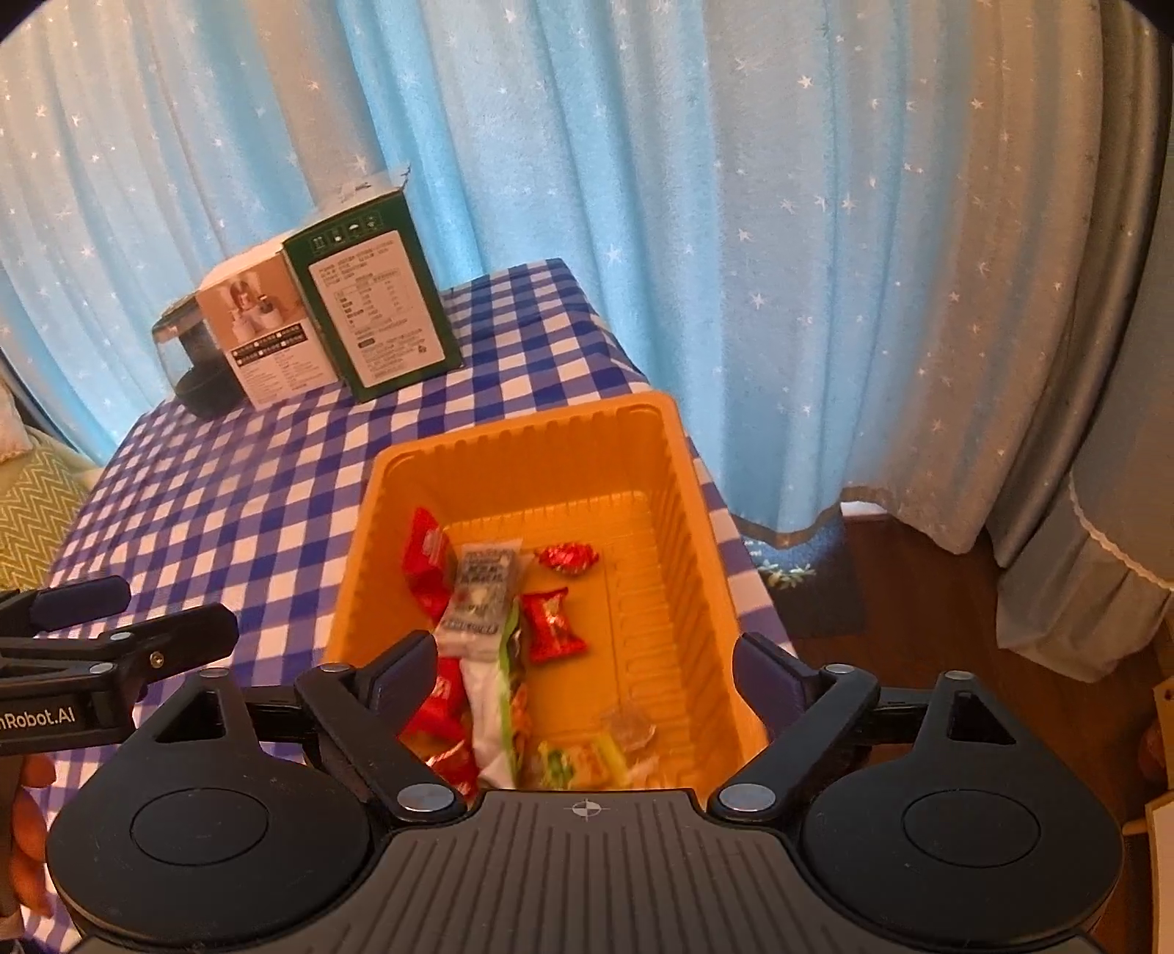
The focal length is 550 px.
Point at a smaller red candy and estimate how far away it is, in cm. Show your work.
Pixel: (564, 558)
Edge pixels: (538, 558), (598, 558)
Size in the image = 598 − 538 = 60 px
Actual size ≈ 3.8 cm
Depth = focal length × actual size ÷ size in the image = 550 × 3.8 ÷ 60 = 34.8 cm
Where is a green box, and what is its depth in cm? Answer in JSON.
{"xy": [356, 263], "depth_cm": 45.4}
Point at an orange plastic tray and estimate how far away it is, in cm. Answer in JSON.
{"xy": [605, 475], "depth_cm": 38.7}
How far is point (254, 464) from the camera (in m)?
0.52
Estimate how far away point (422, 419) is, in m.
0.50
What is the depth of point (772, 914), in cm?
3.8
